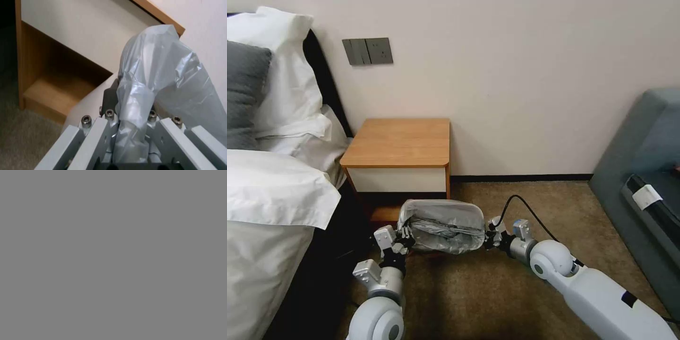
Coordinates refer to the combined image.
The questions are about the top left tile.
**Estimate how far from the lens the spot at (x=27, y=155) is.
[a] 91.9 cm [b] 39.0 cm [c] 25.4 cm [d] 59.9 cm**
[b] 39.0 cm

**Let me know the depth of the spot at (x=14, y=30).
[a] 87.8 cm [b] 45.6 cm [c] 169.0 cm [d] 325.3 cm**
[b] 45.6 cm

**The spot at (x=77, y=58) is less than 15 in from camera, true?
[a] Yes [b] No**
[b] No

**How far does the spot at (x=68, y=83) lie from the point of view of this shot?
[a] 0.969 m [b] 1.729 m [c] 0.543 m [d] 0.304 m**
[c] 0.543 m

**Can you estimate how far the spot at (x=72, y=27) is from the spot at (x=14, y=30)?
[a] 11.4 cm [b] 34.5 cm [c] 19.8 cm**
[b] 34.5 cm

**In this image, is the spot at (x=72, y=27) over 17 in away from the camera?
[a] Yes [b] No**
[b] No

